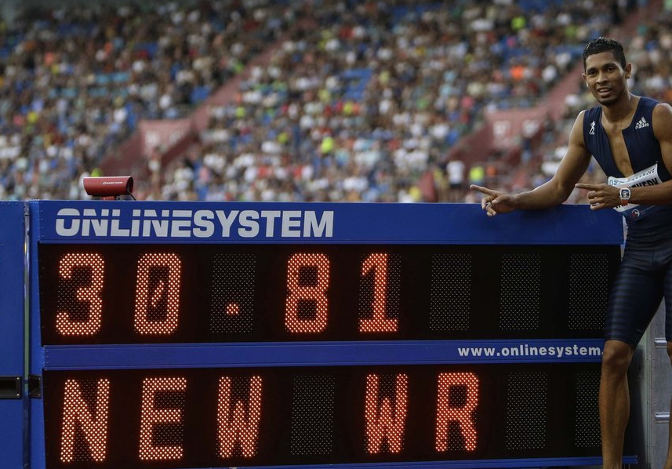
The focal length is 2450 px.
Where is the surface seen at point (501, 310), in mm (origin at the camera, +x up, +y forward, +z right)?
(-382, 12350, 835)

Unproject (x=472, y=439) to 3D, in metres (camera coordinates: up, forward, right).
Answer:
(-1.02, 12.21, 0.68)

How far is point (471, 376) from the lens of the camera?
12.2 meters

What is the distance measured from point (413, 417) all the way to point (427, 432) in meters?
0.11

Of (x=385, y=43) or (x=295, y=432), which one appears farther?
(x=385, y=43)

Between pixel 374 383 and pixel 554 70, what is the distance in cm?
5479

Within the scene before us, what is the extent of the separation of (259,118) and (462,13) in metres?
7.51

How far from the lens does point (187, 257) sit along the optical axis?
1150 centimetres

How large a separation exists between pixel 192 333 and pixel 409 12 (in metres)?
67.2

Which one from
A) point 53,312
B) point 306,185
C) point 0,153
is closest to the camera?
point 53,312

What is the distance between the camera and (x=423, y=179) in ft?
206

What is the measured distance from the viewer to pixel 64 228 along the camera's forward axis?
11.2 meters

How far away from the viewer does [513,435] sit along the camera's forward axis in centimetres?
1235

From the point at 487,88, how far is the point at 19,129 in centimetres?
1882

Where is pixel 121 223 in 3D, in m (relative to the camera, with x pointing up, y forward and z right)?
(0.05, 11.35, -1.00)

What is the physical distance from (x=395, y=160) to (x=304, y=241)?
53.0 m

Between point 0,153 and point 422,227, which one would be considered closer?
point 422,227

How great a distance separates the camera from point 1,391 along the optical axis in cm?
1138

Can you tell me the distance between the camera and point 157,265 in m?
11.4

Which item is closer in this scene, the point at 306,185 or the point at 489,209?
the point at 489,209

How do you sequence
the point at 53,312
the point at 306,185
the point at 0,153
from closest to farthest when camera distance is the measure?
the point at 53,312, the point at 306,185, the point at 0,153

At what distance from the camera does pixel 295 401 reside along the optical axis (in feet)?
38.6

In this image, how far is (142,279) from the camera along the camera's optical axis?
11.4 m
